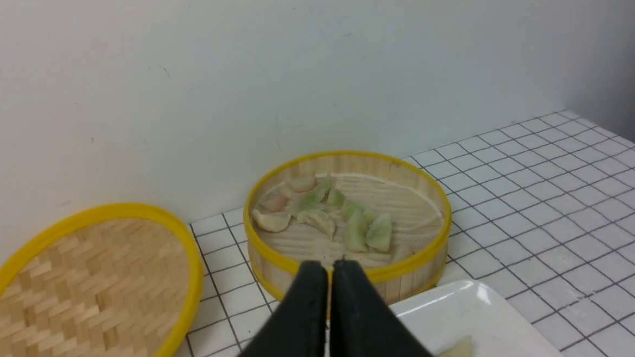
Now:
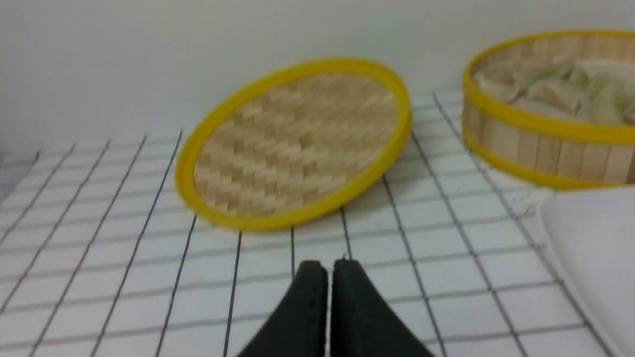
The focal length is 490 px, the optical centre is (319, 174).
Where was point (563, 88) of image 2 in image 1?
[322, 218]
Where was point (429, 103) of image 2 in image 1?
[220, 226]
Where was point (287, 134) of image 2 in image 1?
[82, 293]
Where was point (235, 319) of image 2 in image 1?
out of view
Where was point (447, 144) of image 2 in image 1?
[238, 273]
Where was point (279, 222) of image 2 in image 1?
out of view
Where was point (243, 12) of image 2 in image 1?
[16, 175]
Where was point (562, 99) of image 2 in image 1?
[323, 225]
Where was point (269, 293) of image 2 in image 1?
out of view
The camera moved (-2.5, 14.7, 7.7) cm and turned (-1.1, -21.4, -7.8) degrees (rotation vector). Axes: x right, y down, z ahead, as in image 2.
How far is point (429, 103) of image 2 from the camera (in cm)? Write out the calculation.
In image 1: (220, 226)
Lens distortion: small
With the camera's turn undone = (220, 226) rotated by (1.1, 21.4, 7.8) degrees = (399, 215)
Shift in y = 215 - 103 = 112 px
Pixels from centre = 215 - 174 = 41 px
Depth = (focal length * move down - pixels from centre * move ahead) / shift = (490 * 14.7 - 41 * 7.7) / 112 = (7203 - 315.7) / 112 = 6887.3 / 112 = 61.5 cm
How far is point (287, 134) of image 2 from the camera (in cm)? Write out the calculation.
In image 1: (82, 293)
Lens distortion: small
With the camera's turn undone = (82, 293) rotated by (1.1, 21.4, 7.8) degrees = (270, 253)
Shift in y = 253 - 134 = 119 px
Pixels from centre = 253 - 174 = 79 px
Depth = (focal length * move down - pixels from centre * move ahead) / shift = (490 * 14.7 - 79 * 7.7) / 119 = (7203 - 608.3) / 119 = 6594.7 / 119 = 55.4 cm
